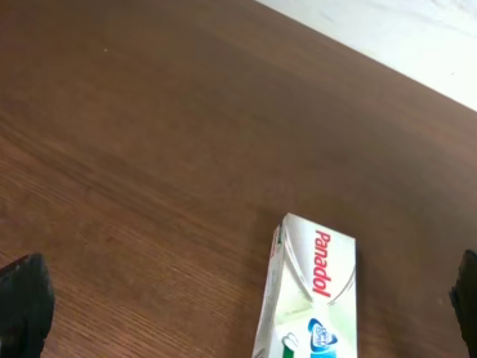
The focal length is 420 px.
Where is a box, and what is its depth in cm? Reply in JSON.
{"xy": [306, 330], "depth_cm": 22.2}
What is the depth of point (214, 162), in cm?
33.2
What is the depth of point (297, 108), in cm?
43.5
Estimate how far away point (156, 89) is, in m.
0.376
